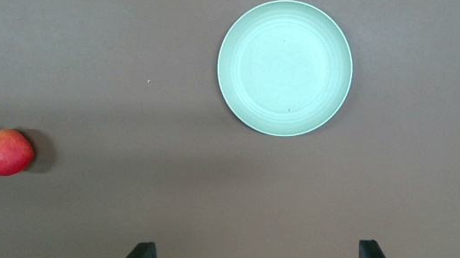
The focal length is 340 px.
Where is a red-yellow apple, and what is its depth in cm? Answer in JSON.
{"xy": [11, 153], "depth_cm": 55.9}
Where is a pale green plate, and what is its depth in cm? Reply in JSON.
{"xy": [285, 66], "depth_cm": 59.0}
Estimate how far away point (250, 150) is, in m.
0.616
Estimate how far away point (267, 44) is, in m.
0.584
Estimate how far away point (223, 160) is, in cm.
61.9
